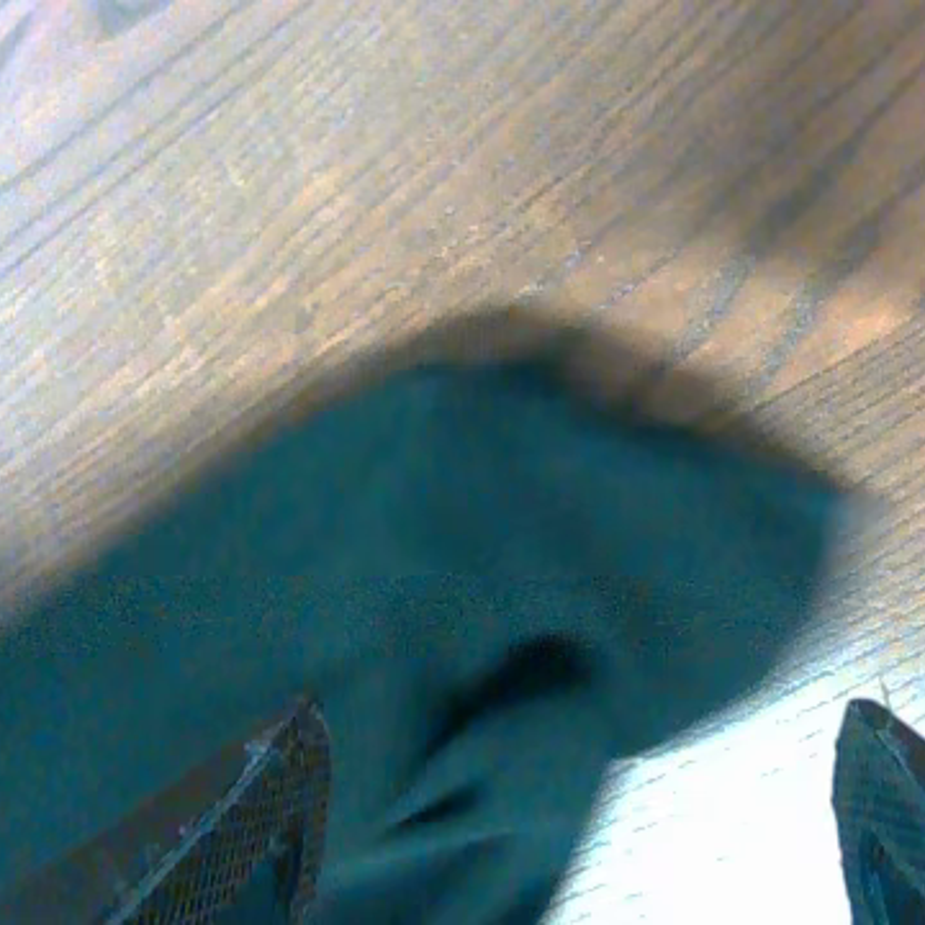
1. Does the dark fabric at <502, 566> sit on the left-hand side of the gripper in this picture? (Y/N)
Y.
2. What is the remaining forward travel for the fingers to reach the dark fabric at <502, 566>?
13.6 centimeters ahead.
